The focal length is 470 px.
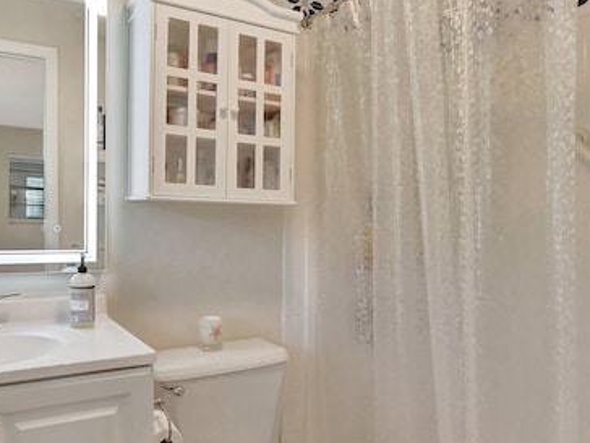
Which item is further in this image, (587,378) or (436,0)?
(587,378)

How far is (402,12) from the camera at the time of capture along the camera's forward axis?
4.95 ft

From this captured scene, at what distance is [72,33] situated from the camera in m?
1.44

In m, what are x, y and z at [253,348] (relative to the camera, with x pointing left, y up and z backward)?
(0.15, -0.43, -1.63)

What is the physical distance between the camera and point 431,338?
143 centimetres

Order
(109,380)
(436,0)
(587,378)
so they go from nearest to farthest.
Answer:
(109,380)
(436,0)
(587,378)

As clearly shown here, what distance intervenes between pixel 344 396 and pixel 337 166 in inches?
33.1

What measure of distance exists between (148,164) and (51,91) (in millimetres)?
418

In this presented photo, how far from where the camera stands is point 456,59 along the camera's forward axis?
1.39 metres

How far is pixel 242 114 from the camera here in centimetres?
158

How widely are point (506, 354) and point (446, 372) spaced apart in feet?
0.56

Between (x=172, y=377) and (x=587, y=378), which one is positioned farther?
(x=587, y=378)

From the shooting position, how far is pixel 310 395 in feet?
6.24

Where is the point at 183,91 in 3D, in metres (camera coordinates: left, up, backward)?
(0.36, 0.41, -1.45)

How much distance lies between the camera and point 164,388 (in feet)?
4.50

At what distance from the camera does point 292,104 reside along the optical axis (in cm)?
168

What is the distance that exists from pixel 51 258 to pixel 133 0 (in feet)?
2.87

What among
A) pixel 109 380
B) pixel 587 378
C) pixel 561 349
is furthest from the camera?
pixel 587 378

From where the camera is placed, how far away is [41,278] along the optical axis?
1.37 metres

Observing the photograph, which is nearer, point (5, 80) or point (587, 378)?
point (5, 80)

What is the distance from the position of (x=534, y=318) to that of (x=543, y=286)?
3.5 inches

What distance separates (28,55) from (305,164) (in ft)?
3.53

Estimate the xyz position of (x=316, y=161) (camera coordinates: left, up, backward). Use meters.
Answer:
(-0.07, 0.24, -1.88)
